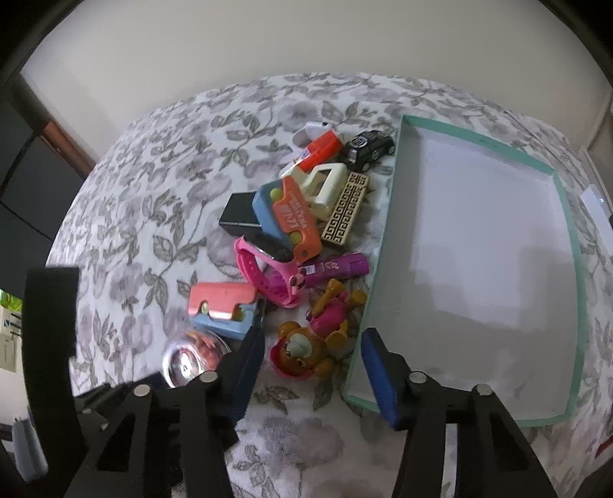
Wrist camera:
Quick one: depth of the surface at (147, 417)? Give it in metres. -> 0.053m
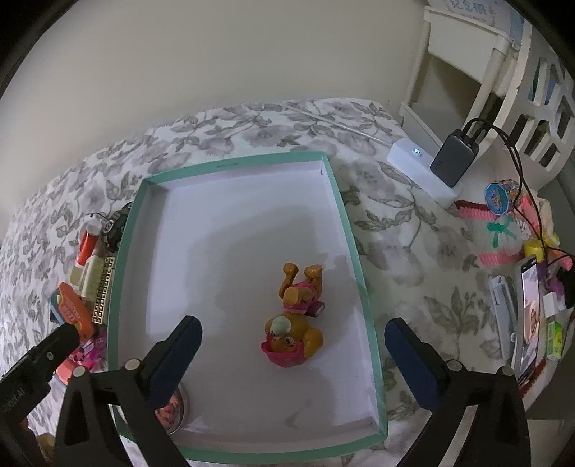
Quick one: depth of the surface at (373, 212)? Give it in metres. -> 0.238m
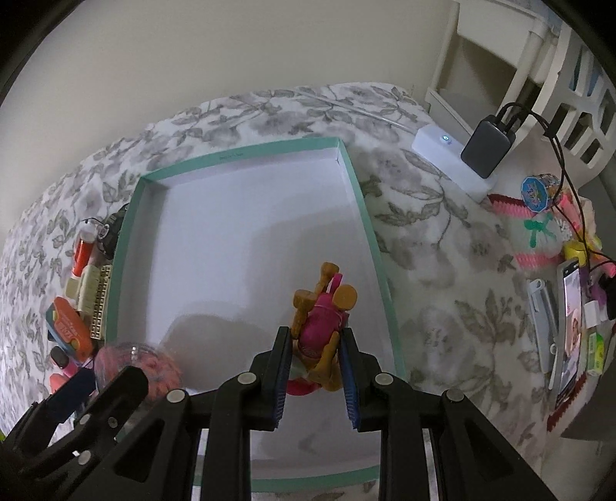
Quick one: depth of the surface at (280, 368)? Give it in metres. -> 0.088m
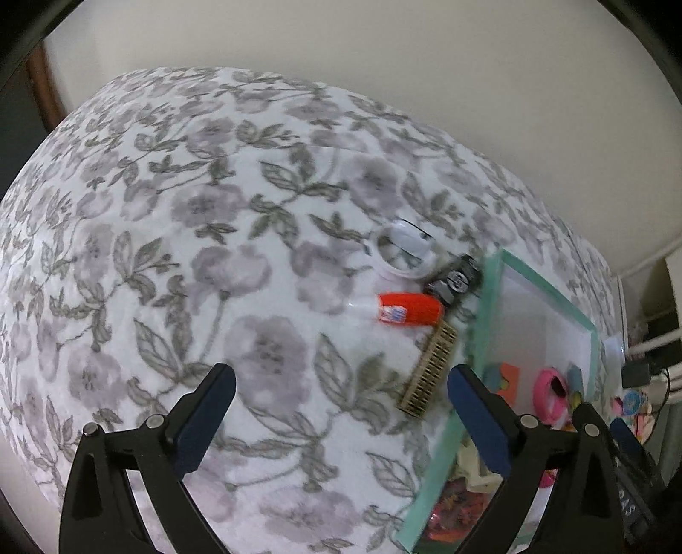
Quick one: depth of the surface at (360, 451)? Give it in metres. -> 0.173m
